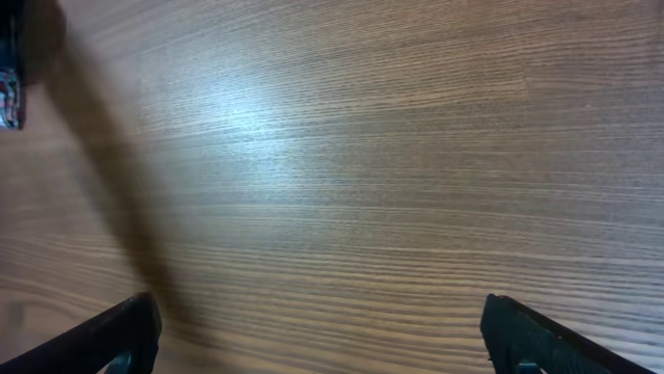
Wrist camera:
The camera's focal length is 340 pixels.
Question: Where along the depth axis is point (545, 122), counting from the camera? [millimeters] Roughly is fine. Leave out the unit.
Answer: 245

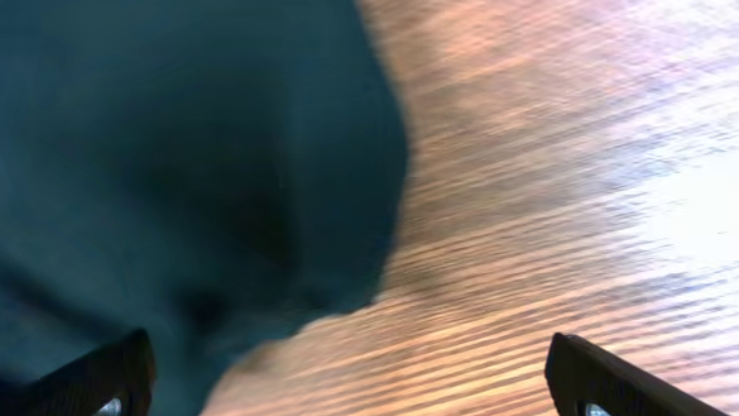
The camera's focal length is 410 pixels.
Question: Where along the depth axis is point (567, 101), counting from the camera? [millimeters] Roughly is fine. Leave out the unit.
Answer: 117

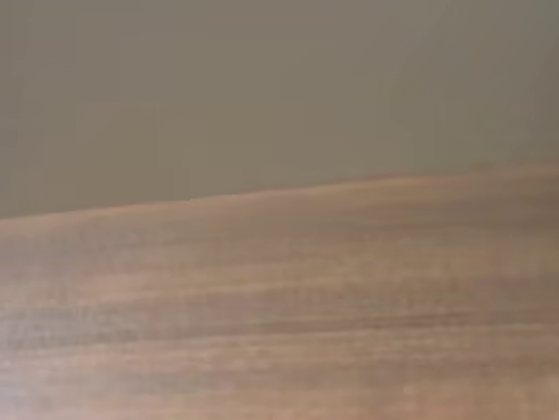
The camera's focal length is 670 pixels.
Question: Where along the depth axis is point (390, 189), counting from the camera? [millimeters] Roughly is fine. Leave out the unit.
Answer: 597

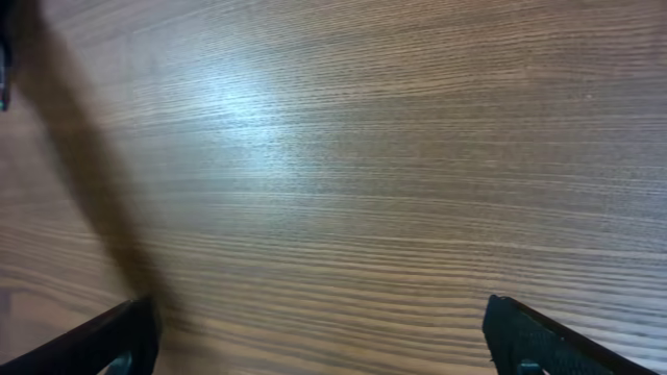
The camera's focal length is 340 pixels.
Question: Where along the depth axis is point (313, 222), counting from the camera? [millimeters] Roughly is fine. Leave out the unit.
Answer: 316

